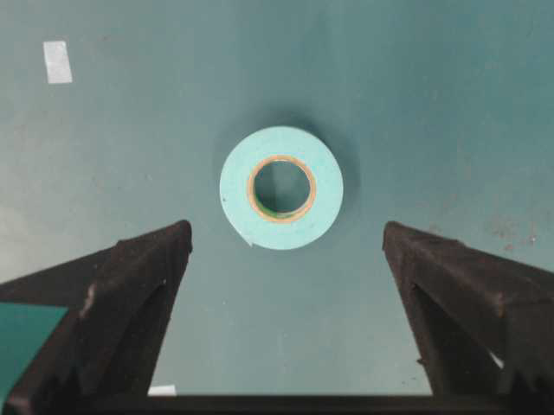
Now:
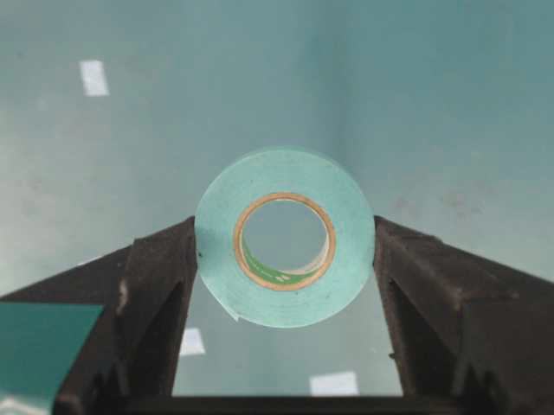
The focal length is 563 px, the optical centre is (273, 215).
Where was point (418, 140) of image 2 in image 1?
[454, 148]
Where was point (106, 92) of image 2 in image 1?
[72, 79]
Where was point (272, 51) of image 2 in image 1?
[273, 33]
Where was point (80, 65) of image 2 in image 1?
[44, 46]
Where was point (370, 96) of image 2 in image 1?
[394, 91]
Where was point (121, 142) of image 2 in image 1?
[88, 141]
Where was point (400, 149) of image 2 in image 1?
[431, 159]
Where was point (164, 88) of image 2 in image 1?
[142, 76]
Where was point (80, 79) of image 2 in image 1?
[42, 64]
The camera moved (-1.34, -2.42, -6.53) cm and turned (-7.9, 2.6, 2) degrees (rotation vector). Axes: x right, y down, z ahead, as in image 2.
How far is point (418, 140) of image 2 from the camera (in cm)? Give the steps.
In image 1: (454, 148)
Lens distortion: small
Without the rotation = (454, 148) rotated by (7.9, -2.6, -2) degrees = (427, 63)
Disparity in y = 63 - 140 = -77 px
Pixels from centre = 63 - 215 = -152 px
Depth = (focal length × move down - pixels from centre × move ahead) / disparity = (563 × (-2.42) - (-152) × (-6.53)) / (-77) = (-1362.46 - 992.56) / (-77) = -2355.02 / (-77) = 30.6 cm
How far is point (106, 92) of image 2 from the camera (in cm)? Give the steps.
In image 1: (72, 79)
Lens distortion: small
Without the rotation = (72, 79) rotated by (7.9, -2.6, -2) degrees = (27, -2)
Disparity in y = -2 - 92 = -94 px
Pixels from centre = -2 - 215 = -217 px
Depth = (focal length × move down - pixels from centre × move ahead) / disparity = (563 × (-2.42) - (-217) × (-6.53)) / (-94) = (-1362.46 - 1417.01) / (-94) = -2779.47 / (-94) = 29.6 cm
